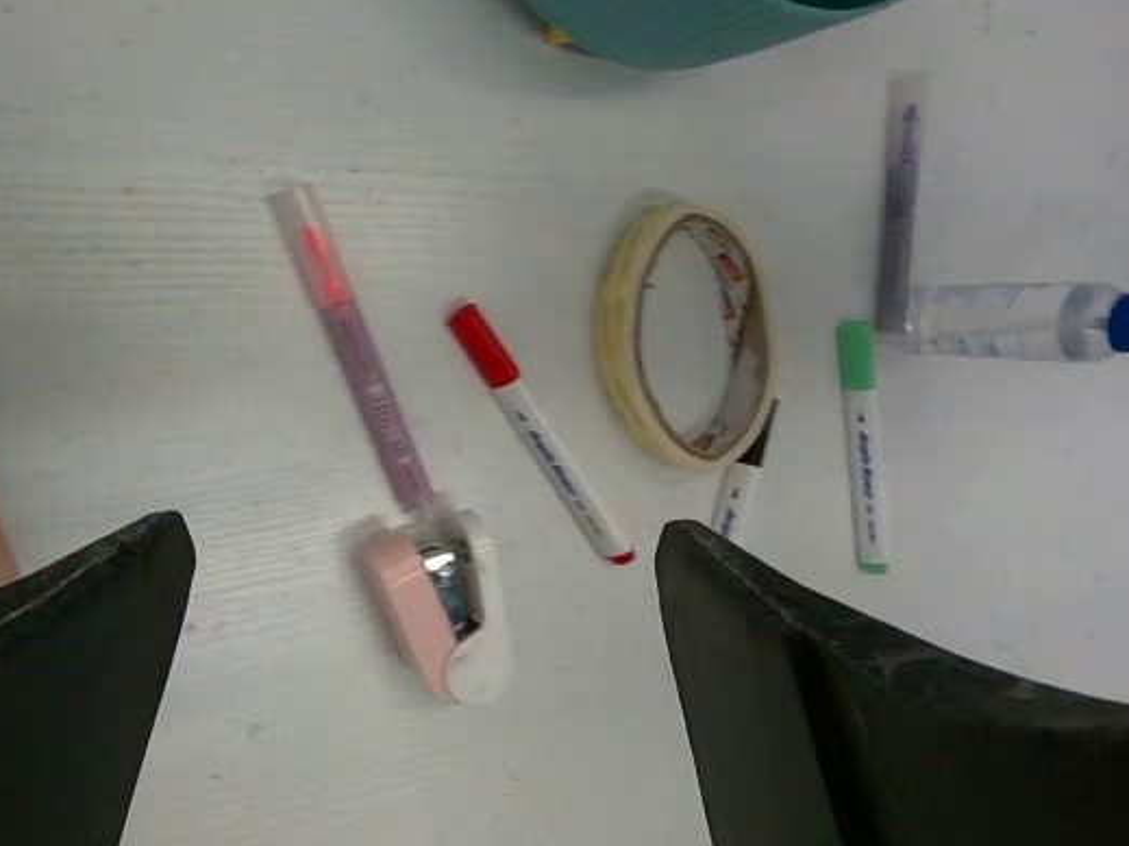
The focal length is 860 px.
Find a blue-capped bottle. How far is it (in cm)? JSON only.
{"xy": [1040, 320], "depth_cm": 34.0}
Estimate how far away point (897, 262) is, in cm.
38.7
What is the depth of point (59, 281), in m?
0.248
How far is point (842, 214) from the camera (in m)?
0.377
